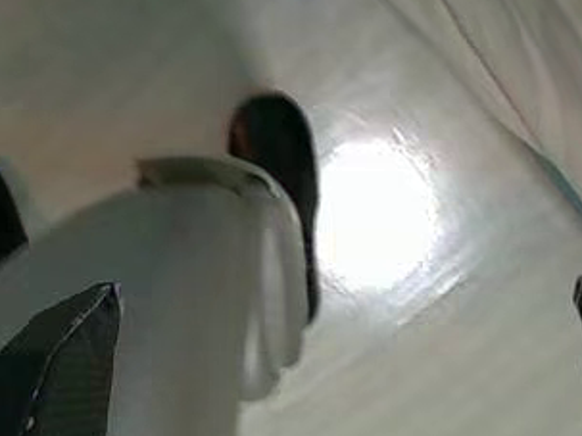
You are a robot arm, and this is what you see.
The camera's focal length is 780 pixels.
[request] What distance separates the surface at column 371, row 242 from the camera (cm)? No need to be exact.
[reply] 63cm
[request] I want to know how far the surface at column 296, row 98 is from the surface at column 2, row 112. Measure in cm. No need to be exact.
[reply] 23cm
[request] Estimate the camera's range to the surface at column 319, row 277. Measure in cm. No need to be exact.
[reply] 63cm
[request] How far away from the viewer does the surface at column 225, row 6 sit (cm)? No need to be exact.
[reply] 59cm
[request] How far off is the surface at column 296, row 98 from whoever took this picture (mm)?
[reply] 617mm
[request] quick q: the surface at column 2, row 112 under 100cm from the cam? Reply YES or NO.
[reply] YES
